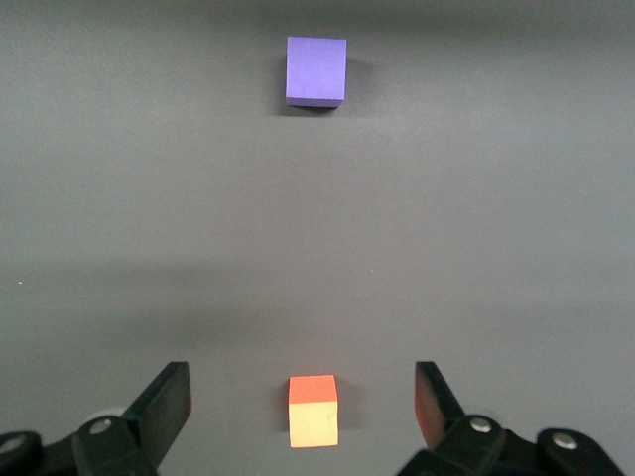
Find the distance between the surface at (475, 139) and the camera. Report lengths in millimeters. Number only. 477
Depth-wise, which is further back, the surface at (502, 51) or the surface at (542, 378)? surface at (542, 378)
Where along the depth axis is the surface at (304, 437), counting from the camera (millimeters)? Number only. 477
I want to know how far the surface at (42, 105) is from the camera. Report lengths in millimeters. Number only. 444
